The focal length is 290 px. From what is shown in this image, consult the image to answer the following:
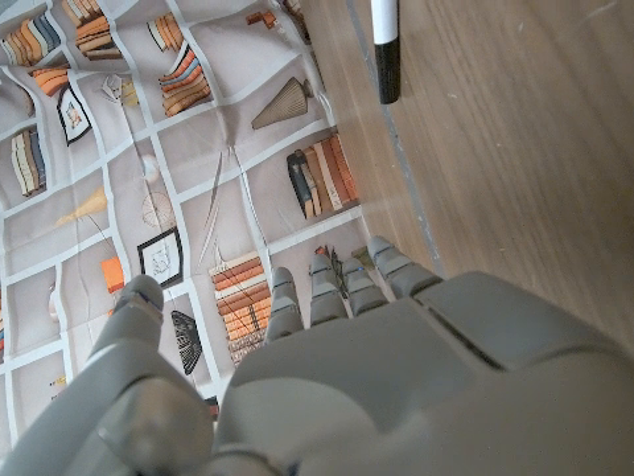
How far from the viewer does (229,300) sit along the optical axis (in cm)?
53.1

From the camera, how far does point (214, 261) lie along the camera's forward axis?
0.541 metres

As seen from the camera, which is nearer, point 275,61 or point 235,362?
point 235,362

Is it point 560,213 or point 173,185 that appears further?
point 173,185

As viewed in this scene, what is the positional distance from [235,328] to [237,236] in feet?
0.523

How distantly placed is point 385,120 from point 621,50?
0.211 m

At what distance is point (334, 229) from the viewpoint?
0.545 meters

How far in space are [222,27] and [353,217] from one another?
0.481 metres

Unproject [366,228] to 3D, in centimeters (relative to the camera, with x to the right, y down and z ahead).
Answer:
(8.4, -1.6, 54.3)

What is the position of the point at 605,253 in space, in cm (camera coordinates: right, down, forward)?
(9.8, 0.5, 11.6)

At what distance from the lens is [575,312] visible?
0.448ft

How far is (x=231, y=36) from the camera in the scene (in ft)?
2.036

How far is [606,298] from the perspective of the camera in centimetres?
12.1

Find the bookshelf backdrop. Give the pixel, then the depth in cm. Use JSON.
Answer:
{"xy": [193, 173], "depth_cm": 58.1}

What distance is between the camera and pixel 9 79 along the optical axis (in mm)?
664

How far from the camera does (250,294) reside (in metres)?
0.532

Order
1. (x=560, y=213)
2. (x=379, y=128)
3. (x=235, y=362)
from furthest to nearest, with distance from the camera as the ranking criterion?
(x=235, y=362)
(x=379, y=128)
(x=560, y=213)

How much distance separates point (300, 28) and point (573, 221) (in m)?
0.635
